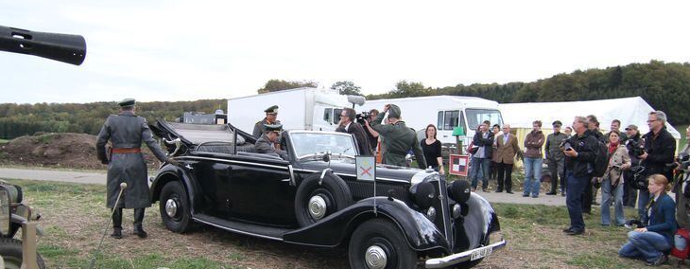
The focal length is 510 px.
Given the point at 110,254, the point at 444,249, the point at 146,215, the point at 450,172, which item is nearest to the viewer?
the point at 444,249

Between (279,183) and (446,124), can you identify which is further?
(446,124)

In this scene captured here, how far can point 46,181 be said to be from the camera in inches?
443

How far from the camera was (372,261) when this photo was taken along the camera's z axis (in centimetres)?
451

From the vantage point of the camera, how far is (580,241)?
689 centimetres

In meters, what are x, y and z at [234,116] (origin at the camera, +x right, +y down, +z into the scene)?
(-5.56, -0.87, 25.21)

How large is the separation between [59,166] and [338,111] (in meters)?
11.1

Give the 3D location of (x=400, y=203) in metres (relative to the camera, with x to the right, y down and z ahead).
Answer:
(0.50, 0.62, 4.59)

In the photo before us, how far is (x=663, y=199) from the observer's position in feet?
19.5

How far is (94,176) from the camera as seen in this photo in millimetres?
12820

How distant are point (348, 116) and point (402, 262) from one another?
4.25m

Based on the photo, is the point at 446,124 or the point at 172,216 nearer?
the point at 172,216

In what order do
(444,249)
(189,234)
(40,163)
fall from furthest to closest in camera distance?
(40,163)
(189,234)
(444,249)

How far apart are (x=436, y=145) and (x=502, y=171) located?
334 centimetres

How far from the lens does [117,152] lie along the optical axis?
5.93 m

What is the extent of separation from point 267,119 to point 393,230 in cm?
363

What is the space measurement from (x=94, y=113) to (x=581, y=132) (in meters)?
35.0

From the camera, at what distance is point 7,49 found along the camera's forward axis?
5.69 ft

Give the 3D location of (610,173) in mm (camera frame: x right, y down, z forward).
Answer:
(3973, 595, 7802)

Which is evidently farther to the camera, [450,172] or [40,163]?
[40,163]

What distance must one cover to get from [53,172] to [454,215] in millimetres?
12375

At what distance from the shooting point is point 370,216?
4.66 meters

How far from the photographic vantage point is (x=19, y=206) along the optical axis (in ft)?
9.47
